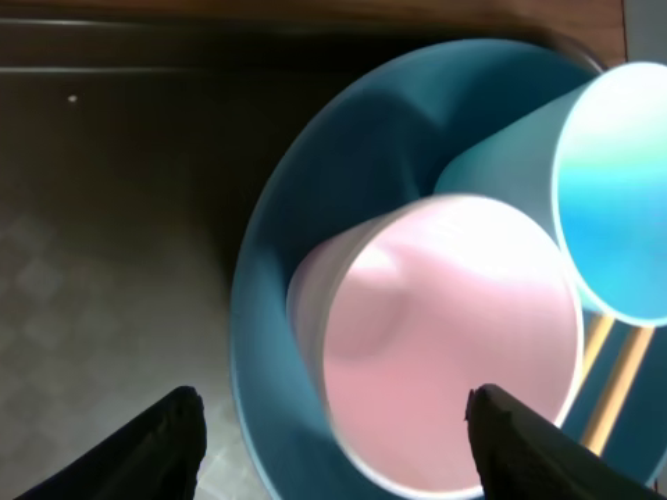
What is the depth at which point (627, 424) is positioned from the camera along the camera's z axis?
196 mm

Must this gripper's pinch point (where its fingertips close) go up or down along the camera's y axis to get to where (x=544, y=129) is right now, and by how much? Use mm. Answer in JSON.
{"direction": "up", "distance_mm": 68}

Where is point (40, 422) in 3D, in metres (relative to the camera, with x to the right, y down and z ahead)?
(-0.106, 0.063, 0.161)

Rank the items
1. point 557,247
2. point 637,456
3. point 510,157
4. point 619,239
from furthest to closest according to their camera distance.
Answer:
point 637,456 > point 619,239 > point 510,157 > point 557,247

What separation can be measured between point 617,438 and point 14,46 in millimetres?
283

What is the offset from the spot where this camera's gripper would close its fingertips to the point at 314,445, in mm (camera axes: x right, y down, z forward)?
(-6, 43, 82)

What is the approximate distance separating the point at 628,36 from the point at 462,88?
0.137 meters

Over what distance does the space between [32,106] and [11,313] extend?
2.90 inches

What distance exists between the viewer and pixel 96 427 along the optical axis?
0.548ft

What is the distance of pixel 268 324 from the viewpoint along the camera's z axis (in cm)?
16.3

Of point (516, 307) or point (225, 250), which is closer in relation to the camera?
point (516, 307)

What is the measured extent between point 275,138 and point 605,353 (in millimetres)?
158

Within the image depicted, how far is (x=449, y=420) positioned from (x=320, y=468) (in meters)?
0.065

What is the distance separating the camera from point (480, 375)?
0.453ft

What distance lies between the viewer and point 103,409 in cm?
16.7

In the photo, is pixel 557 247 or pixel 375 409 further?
pixel 375 409

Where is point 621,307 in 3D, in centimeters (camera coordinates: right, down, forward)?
(8.7, 1.7, 13.5)

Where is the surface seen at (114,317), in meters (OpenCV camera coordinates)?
(-0.082, 0.025, 0.168)

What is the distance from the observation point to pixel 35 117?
0.159m

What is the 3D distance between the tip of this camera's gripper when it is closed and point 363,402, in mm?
59

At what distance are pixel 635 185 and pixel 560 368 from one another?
8.4 cm

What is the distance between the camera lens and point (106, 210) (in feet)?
0.546

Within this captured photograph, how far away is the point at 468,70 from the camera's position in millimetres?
168

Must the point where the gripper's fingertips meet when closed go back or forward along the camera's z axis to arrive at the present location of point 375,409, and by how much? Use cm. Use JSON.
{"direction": "forward", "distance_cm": 5.0}

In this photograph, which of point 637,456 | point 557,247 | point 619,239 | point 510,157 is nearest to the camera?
point 557,247

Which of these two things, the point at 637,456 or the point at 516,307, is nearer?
the point at 516,307

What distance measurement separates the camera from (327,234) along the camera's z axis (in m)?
0.180
